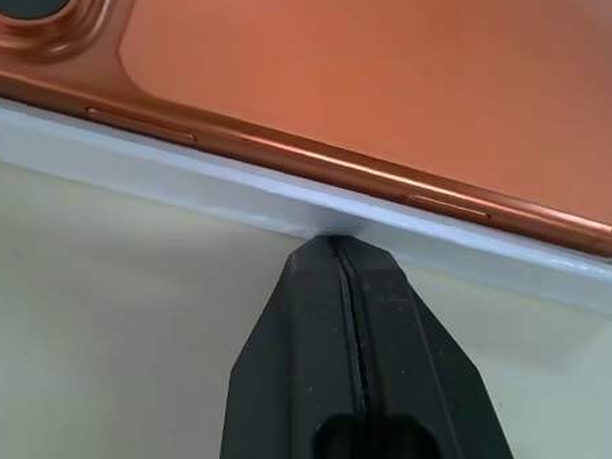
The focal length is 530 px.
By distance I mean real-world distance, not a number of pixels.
Operator: What's the distance between the spot at pixel 7,332 and the spot at pixel 79,174?
Robot: 3.0 cm or so.
Operator: Has the spot at pixel 410,242 got more than 20 cm of space between it and the camera?
Robot: nope
Operator: The spot at pixel 7,332 is less than 4 cm from camera, true?
Robot: nope
Operator: Estimate the distance between the camera and the spot at pixel 265,102.
Robot: Somewhere near 8.6 cm.
Operator: the spot at pixel 498,245 further than 7 cm from cam
Robot: yep
Operator: i need the depth for the spot at pixel 127,370
Robot: I'd estimate 9.4 cm.
Operator: Is the camera more than 5.5 cm away from the spot at pixel 52,387?
Robot: yep
